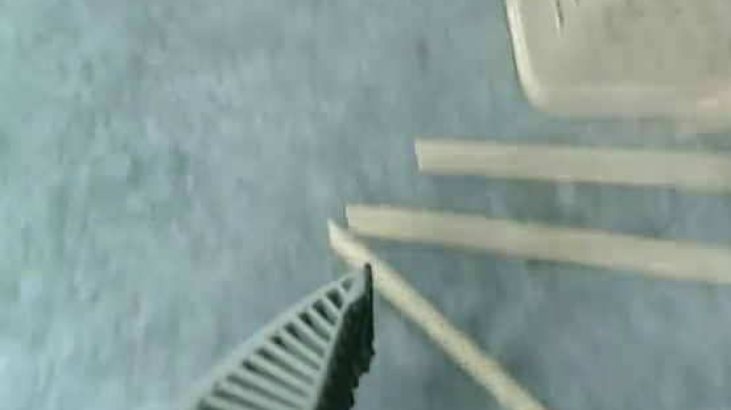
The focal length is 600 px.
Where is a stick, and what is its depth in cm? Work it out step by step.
Location: (678, 260)
Edge pixels: (543, 258), (547, 226)
Size in pixels = sqrt((547 - 543)**2 + (258 - 226)**2) = 32 px
Physical size ~ 1.4 cm
Depth = focal length * physical size / size in pixels = 600 * 1.4 / 32 = 26.2 cm
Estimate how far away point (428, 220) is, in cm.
24.9
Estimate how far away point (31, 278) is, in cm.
21.0
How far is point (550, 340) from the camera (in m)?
0.257
